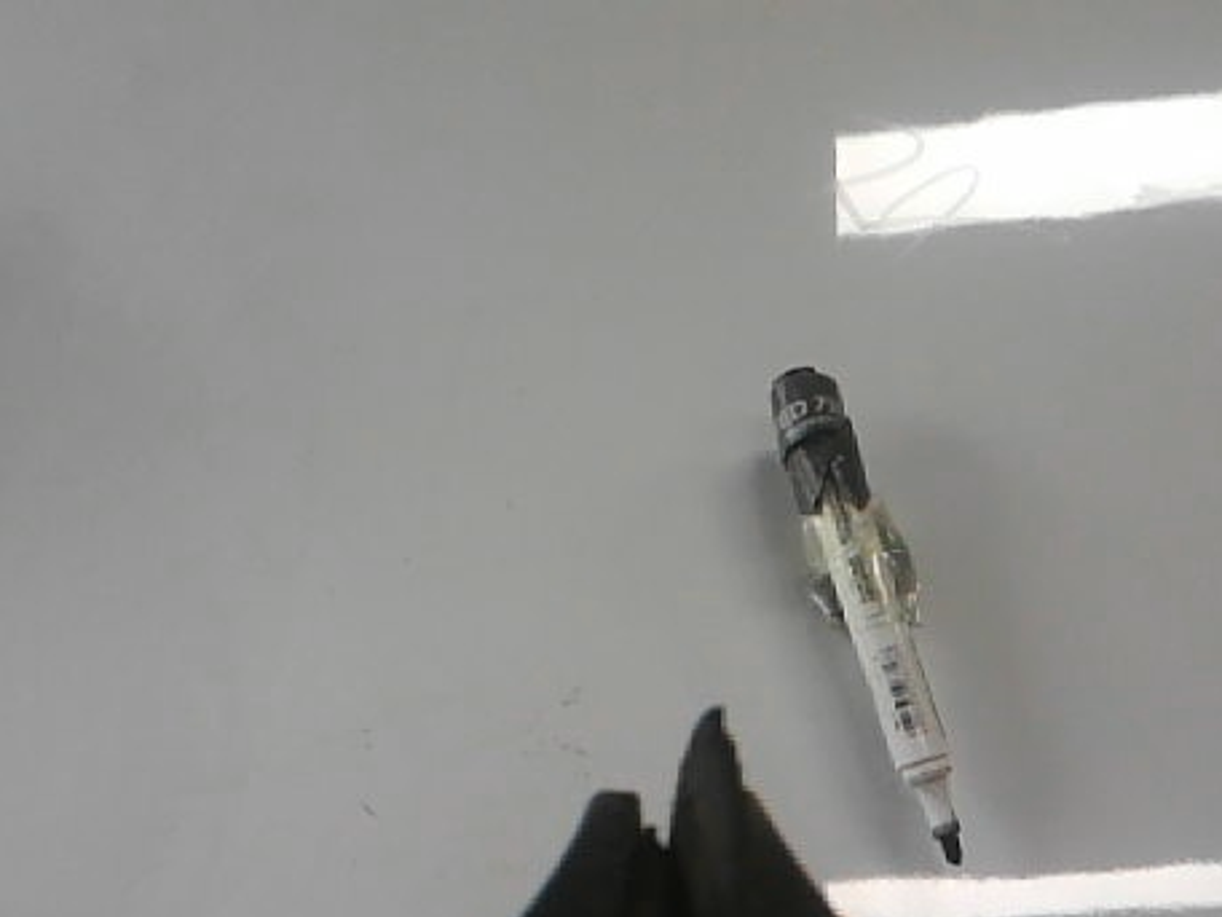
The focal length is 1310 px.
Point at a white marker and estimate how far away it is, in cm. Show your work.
Location: (853, 548)
Edge pixels: (813, 370), (912, 790)
Size in the image = √((912 - 813)² + (790 - 370)²) = 432 px
Actual size ≈ 11.6 cm
Distance from the camera = focal length · actual size / size in the image = 1310 · 11.6 / 432 = 35.2 cm
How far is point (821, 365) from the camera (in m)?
0.393
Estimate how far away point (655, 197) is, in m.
0.412
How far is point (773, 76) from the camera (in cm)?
42.2
